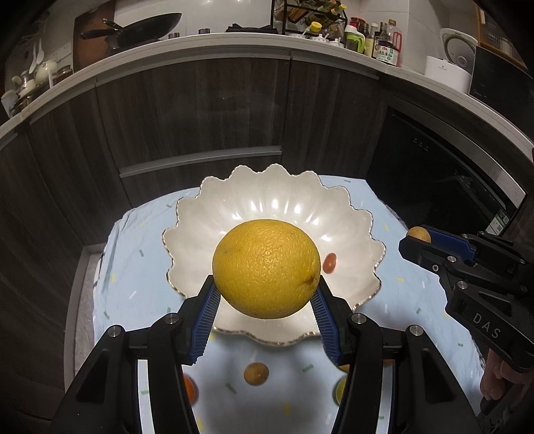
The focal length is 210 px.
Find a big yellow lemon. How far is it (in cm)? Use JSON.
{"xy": [266, 264], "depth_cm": 8.3}
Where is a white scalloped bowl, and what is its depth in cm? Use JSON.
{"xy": [299, 201], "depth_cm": 34.5}
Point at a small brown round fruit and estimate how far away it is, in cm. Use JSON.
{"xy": [256, 373], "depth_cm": 17.0}
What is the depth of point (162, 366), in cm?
4.8
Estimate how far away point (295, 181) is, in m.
0.345
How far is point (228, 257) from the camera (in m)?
0.090
